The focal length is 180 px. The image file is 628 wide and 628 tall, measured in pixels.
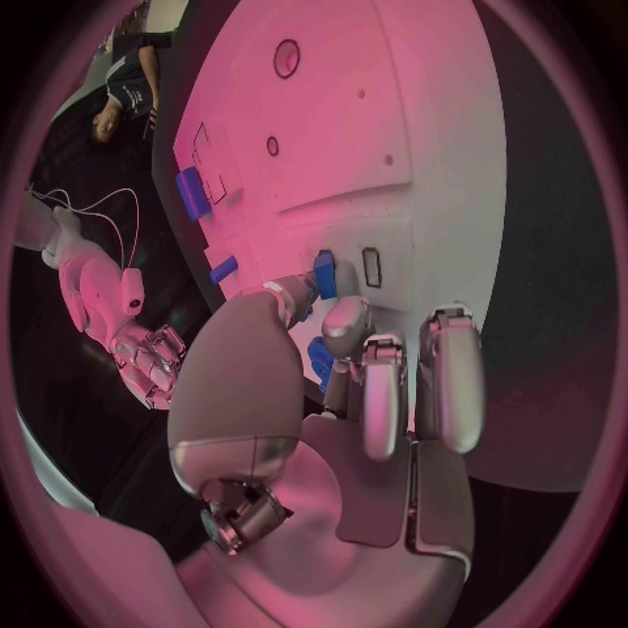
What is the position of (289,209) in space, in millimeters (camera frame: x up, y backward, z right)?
(70, -138, -23)

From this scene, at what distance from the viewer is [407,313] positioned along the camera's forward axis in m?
0.122

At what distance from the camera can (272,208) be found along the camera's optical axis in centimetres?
13.7

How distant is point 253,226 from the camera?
0.582ft

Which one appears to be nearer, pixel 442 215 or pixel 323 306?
pixel 442 215

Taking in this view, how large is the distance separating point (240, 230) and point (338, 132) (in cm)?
15.9

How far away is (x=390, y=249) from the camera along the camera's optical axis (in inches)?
3.92

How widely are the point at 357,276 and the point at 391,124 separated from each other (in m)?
0.081

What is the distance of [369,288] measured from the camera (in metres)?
0.124

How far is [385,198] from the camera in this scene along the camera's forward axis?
3.57 inches

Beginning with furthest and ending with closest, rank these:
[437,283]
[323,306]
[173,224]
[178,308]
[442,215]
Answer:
[178,308]
[173,224]
[323,306]
[437,283]
[442,215]

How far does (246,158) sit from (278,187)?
5.1 cm

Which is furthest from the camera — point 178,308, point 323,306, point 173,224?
point 178,308

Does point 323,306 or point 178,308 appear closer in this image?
point 323,306

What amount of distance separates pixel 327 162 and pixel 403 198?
1.88 inches

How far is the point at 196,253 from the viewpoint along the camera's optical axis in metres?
0.367

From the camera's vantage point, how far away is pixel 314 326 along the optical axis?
0.206 meters

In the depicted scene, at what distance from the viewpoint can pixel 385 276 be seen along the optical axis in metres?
0.111

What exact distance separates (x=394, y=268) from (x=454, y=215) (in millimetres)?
45

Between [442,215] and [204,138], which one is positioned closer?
[442,215]

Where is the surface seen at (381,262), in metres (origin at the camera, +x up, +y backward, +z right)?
(0.027, -0.107, 0.041)

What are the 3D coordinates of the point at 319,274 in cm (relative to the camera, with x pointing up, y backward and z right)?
(2.3, -12.4, 0.2)
